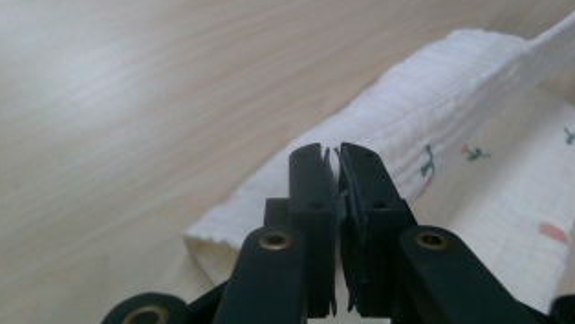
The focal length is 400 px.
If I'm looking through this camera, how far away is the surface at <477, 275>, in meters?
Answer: Roughly 0.062 m
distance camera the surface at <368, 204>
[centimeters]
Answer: Roughly 7.8 cm
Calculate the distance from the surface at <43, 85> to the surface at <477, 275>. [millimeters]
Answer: Roughly 271 mm
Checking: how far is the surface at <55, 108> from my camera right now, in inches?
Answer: Roughly 9.4 in
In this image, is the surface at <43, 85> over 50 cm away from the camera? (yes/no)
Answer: No
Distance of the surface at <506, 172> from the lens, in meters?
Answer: Roughly 0.239 m
